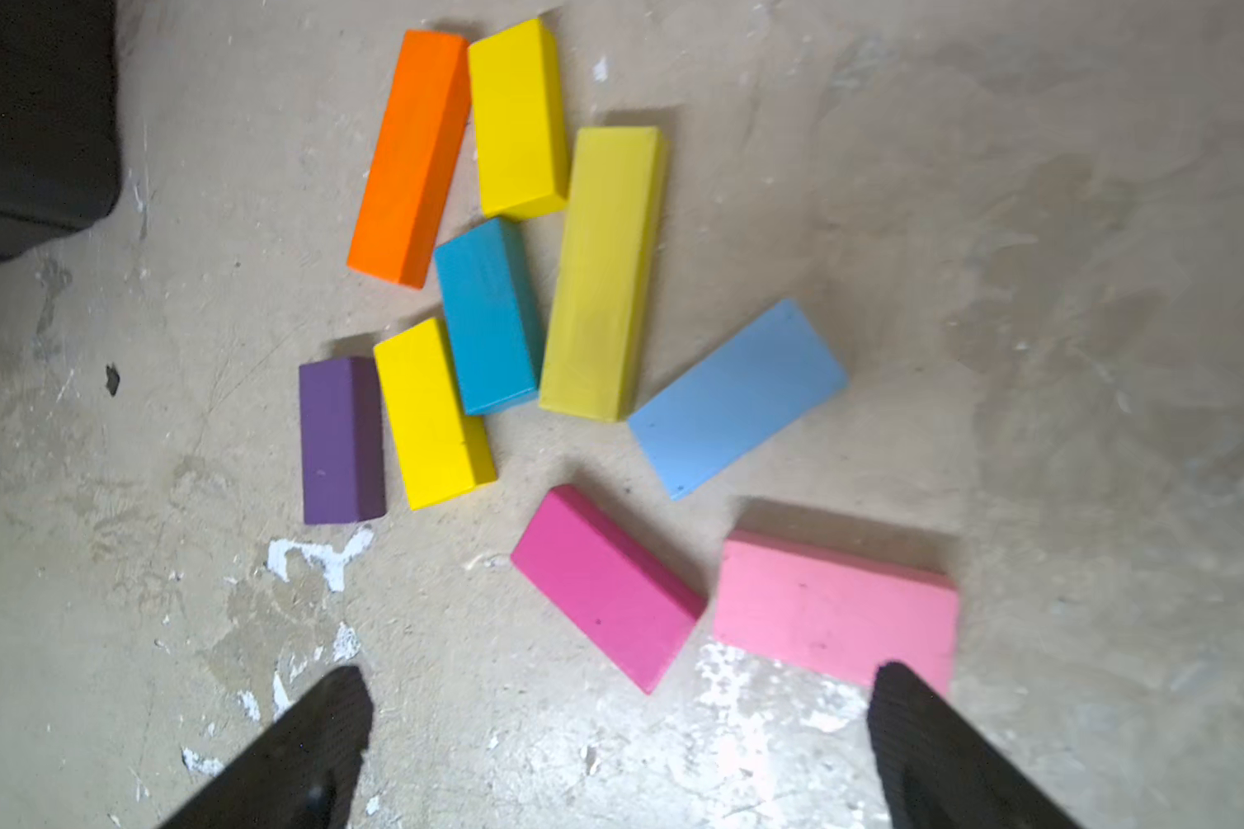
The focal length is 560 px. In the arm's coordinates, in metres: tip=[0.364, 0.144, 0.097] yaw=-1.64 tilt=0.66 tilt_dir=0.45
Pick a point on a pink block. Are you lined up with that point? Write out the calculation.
Pink block: pixel (624, 600)
Going straight down, the gripper lands at: (714, 577)
Offset right in the image ≈ -0.025 m
Offset up in the image ≈ -0.006 m
Image right, in the arm's axes = (cos(yaw), sin(yaw)) = (cos(-1.64), sin(-1.64)) = (-0.069, -0.998)
Image up, in the arm's axes = (-sin(yaw), cos(yaw)) = (0.998, -0.069)
Move = offset right × image right + offset up × image up = -0.025 × (-0.069, -0.998) + (-0.006) × (0.998, -0.069) = (-0.004, 0.025) m
New position = tip + move = (0.364, 0.144) + (-0.004, 0.025) = (0.360, 0.169) m
Length of the move = √((-0.004)² + 0.025²) = 0.025 m
Lined up (within 0.02 m)? 0.025 ≥ 0.02, so no
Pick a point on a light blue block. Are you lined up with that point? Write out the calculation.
Light blue block: pixel (773, 373)
Going straight down, the gripper lands at: (714, 577)
Offset right in the image ≈ 0.021 m
Offset up in the image ≈ 0.059 m
Image right, in the arm's axes = (cos(yaw), sin(yaw)) = (cos(-1.64), sin(-1.64)) = (-0.069, -0.998)
Image up, in the arm's axes = (-sin(yaw), cos(yaw)) = (0.998, -0.069)
Move = offset right × image right + offset up × image up = 0.021 × (-0.069, -0.998) + 0.059 × (0.998, -0.069) = (0.057, -0.025) m
New position = tip + move = (0.364, 0.144) + (0.057, -0.025) = (0.421, 0.119) m
Length of the move = √(0.057² + (-0.025)²) = 0.062 m
Lined up (within 0.02 m)? 0.062 ≥ 0.02, so no
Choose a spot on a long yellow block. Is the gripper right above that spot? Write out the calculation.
Long yellow block: pixel (619, 163)
Going straight down, the gripper lands at: (714, 577)
Offset right in the image ≈ -0.026 m
Offset up in the image ≈ 0.124 m
Image right, in the arm's axes = (cos(yaw), sin(yaw)) = (cos(-1.64), sin(-1.64)) = (-0.069, -0.998)
Image up, in the arm's axes = (-sin(yaw), cos(yaw)) = (0.998, -0.069)
Move = offset right × image right + offset up × image up = -0.026 × (-0.069, -0.998) + 0.124 × (0.998, -0.069) = (0.126, 0.017) m
New position = tip + move = (0.364, 0.144) + (0.126, 0.017) = (0.490, 0.161) m
Length of the move = √(0.126² + 0.017²) = 0.127 m
Lined up (within 0.02 m)? 0.127 ≥ 0.02, so no
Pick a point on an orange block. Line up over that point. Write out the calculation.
Orange block: pixel (404, 190)
Going straight down, the gripper lands at: (714, 577)
Offset right in the image ≈ -0.113 m
Offset up in the image ≈ 0.127 m
Image right, in the arm's axes = (cos(yaw), sin(yaw)) = (cos(-1.64), sin(-1.64)) = (-0.069, -0.998)
Image up, in the arm's axes = (-sin(yaw), cos(yaw)) = (0.998, -0.069)
Move = offset right × image right + offset up × image up = -0.113 × (-0.069, -0.998) + 0.127 × (0.998, -0.069) = (0.135, 0.104) m
New position = tip + move = (0.364, 0.144) + (0.135, 0.104) = (0.499, 0.248) m
Length of the move = √(0.135² + 0.104²) = 0.170 m
Lined up to begin with (within 0.02 m)? 0.170 ≥ 0.02, so no
